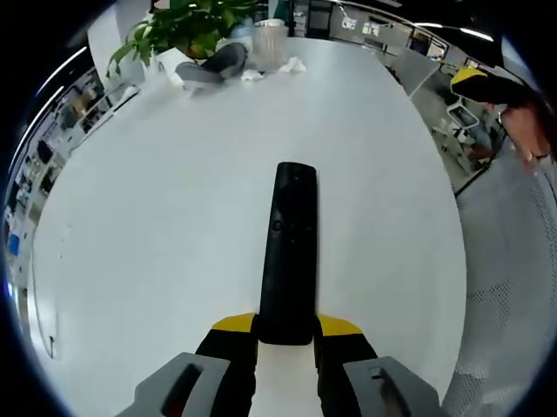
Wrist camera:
distance camera to the black remote control at pixel 288,252 (mm) ... 124
more distant: the spot at pixel 338,287 or the spot at pixel 208,77 ... spot at pixel 208,77
depth of the white table at pixel 157,217 (mm) ... 158
distance from camera to the spot at pixel 183,308 (mm) ... 123
the spot at pixel 431,243 camera depth (mm) ... 149
